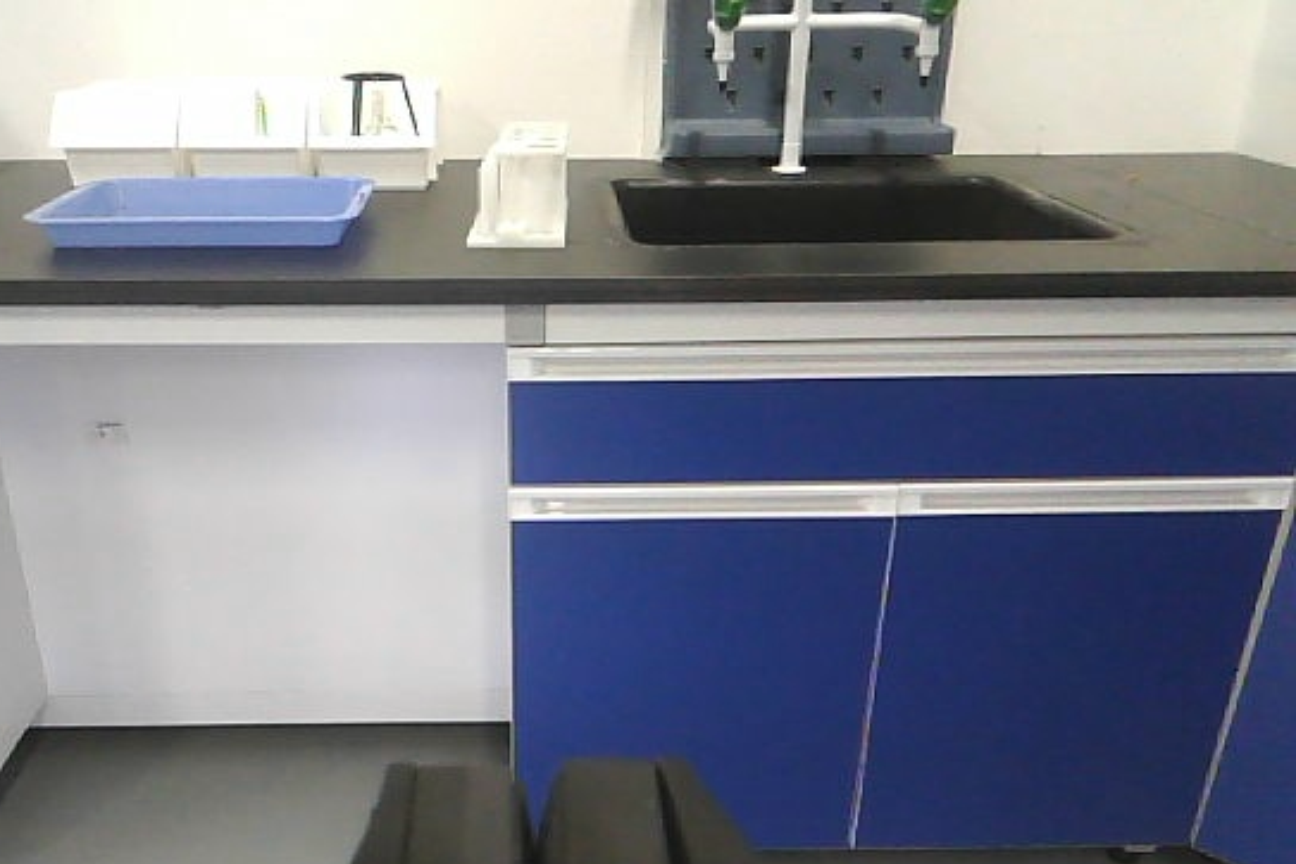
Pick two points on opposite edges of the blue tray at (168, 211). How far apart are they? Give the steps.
Real span ~ 32.9 cm
Opposite edges: (34, 211), (360, 211)
Apparent span = 360 - 34 = 326 px
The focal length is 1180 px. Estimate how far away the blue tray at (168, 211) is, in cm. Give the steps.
Depth = focal length * real span / apparent span = 1180 * 32.9 / 326 = 119.1 cm
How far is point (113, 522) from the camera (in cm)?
158.8
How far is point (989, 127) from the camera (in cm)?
171.9
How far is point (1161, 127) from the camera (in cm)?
171.5
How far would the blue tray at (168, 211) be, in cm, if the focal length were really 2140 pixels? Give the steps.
Depth = focal length * real span / apparent span = 2140 * 32.9 / 326 = 216.0 cm
